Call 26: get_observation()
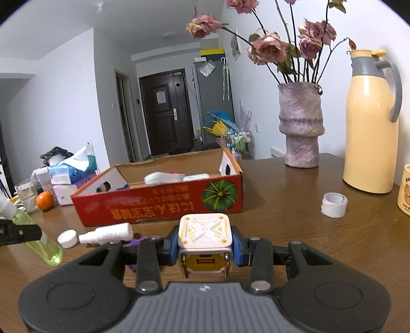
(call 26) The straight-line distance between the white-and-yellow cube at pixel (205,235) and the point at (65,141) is 3.2 m.
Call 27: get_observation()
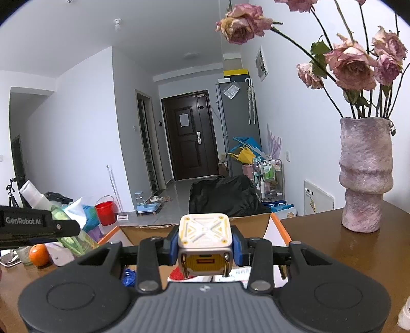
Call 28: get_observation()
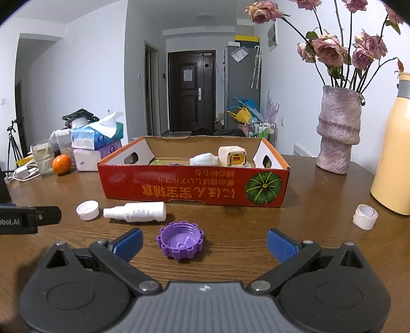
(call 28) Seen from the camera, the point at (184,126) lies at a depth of 4.6 m.
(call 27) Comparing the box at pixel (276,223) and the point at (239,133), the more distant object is the point at (239,133).
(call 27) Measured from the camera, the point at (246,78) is 2.5 m away.
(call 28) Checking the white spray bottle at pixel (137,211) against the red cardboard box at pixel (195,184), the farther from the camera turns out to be the red cardboard box.
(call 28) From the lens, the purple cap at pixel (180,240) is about 0.2 m away.
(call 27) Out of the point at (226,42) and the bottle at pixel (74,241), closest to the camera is the bottle at pixel (74,241).
